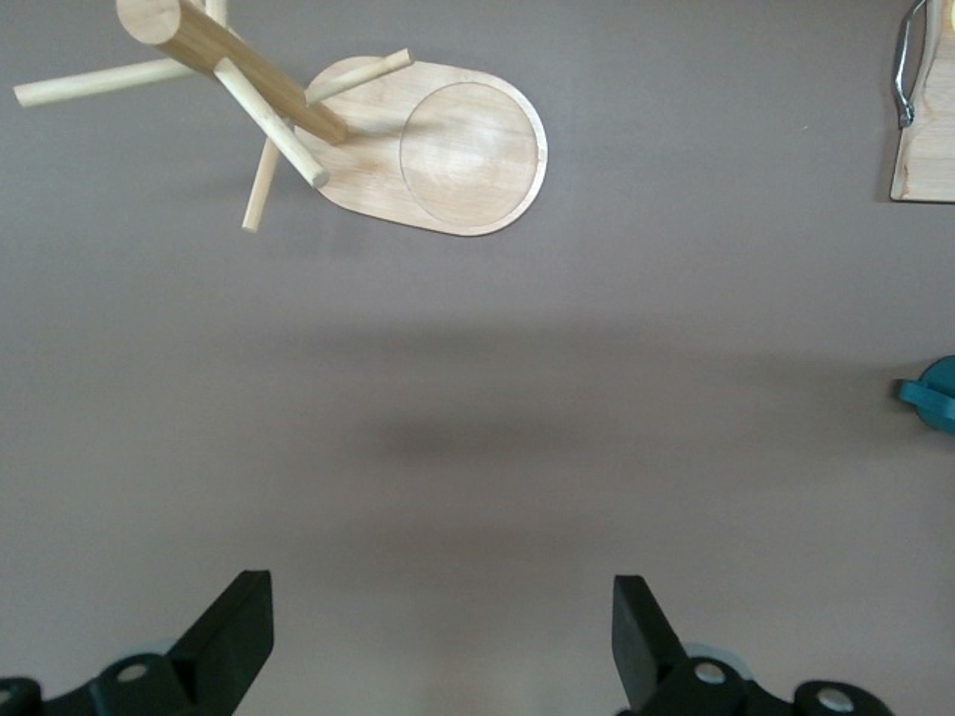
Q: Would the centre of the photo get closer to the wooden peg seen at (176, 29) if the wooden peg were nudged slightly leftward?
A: no
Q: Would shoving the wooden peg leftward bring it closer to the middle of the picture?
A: no
